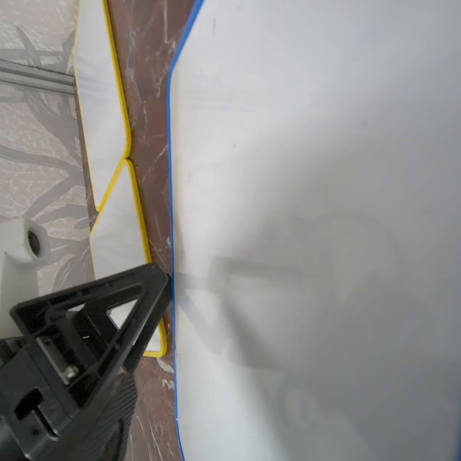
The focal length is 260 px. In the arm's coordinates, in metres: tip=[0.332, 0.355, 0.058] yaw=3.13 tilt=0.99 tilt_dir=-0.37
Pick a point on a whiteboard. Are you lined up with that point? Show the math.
Whiteboard: at (323, 203)
Spot straight below the gripper: (311, 341)
Gap right in the image ≈ 0.003 m
Gap up in the image ≈ 0.061 m
Image right, in the arm's axes = (cos(yaw), sin(yaw)) = (cos(3.13), sin(3.13)) = (-1.000, 0.012)
Image up, in the arm's axes = (-sin(yaw), cos(yaw)) = (-0.012, -1.000)
Move = gap right · image right + gap up · image up = 0.003 · (-1.000, 0.012) + 0.061 · (-0.012, -1.000) = (-0.004, -0.061) m
New position = tip + move = (0.332, 0.355) + (-0.004, -0.061) = (0.328, 0.294) m
Length of the move = √((-0.004)² + (-0.061)²) = 0.061 m
Lined up (within 0.02 m)? 0.061 ≥ 0.02, so no
